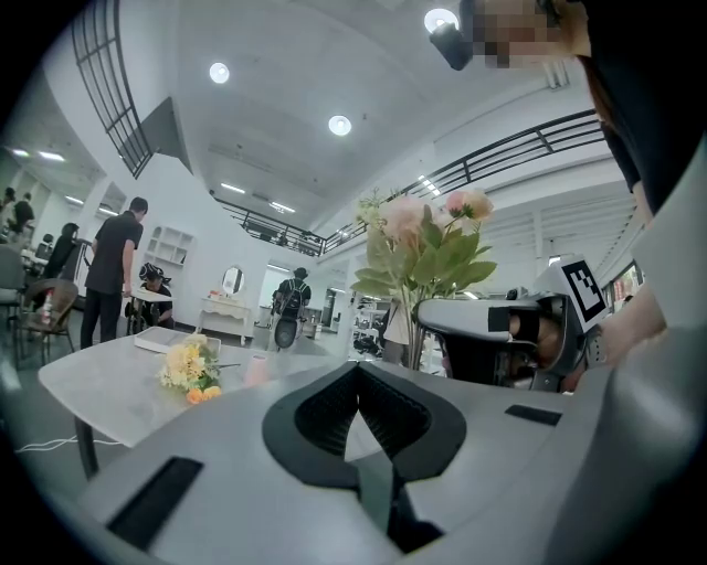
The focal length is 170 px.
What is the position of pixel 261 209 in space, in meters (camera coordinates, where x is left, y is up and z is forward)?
(3.380, 2.687, 5.306)

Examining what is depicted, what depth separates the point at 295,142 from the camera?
136.64 inches

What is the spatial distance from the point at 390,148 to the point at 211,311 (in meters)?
5.211

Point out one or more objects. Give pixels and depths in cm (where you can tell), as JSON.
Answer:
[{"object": "small pink vase", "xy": [255, 368], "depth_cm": 29.8}, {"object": "yellow bouquet", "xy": [187, 368]}]

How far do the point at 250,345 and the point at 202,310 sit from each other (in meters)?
1.117

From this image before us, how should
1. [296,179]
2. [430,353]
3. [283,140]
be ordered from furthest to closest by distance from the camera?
[296,179] → [283,140] → [430,353]

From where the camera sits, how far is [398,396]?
0.225ft

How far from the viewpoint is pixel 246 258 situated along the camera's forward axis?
3078 mm

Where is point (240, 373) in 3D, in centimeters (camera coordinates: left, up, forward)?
(35.6, -28.3, 42.4)

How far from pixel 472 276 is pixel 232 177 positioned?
6983mm

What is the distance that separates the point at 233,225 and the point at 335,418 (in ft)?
12.899

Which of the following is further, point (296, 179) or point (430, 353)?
point (296, 179)

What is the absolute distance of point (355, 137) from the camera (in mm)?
3223

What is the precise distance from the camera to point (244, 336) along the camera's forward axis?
9.257 ft

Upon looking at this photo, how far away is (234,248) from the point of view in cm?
291.1

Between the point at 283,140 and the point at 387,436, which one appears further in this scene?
the point at 283,140

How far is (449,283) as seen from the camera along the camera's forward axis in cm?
15.1

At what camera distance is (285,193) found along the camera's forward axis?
539.5 cm
